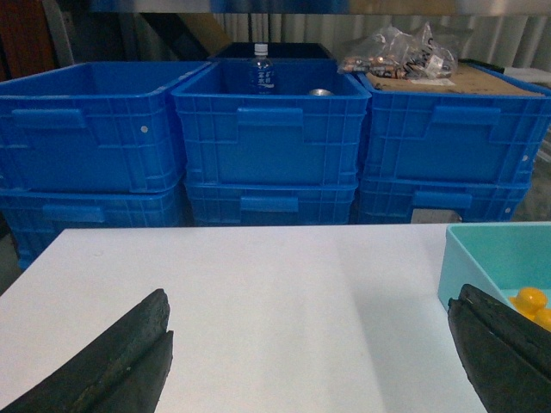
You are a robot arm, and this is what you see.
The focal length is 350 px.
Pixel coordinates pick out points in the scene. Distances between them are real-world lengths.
How far do you reckon the point at (233, 69) is from the point at (524, 84)? Round it.
They're about 25 inches apart.
How far do you reckon the point at (88, 393) is from the point at (65, 39)? Round it.
They're about 41 inches apart.
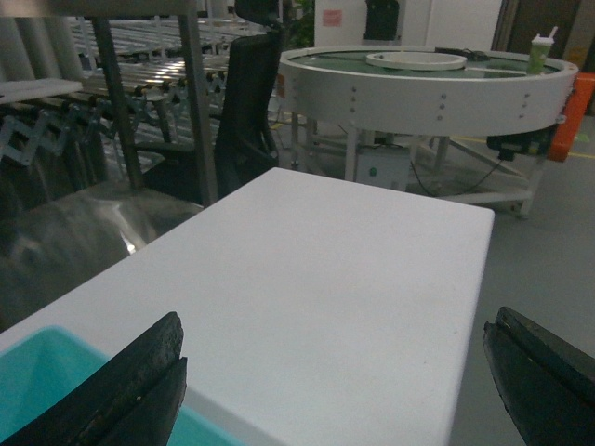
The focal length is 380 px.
How far do you reckon the point at (125, 377) is from the point at (50, 307)? Round it.
They're about 20 inches apart.
How far do you reckon the point at (145, 317) is from the point at (535, 390)? Round it.
They're about 18 inches apart.
